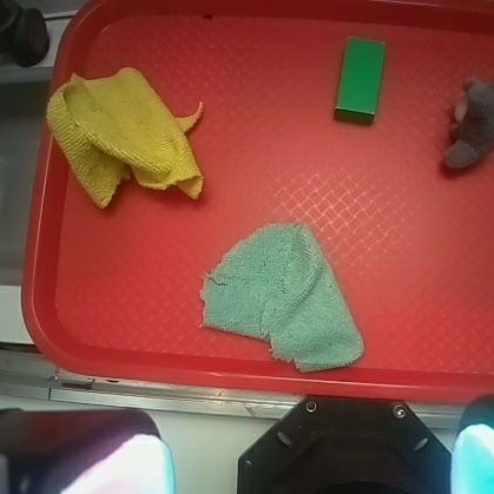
- How wide does the hand have to open to take the green block?
- 3.1 centimetres
- the pale blue-gray rag, width
- 9.0 centimetres
- Please estimate how far the tray at (450, 272) lies from the crumpled yellow cloth at (120, 134).
- 26.1 centimetres
- Report the longest visible dimension of the green block.
- 6.6 centimetres
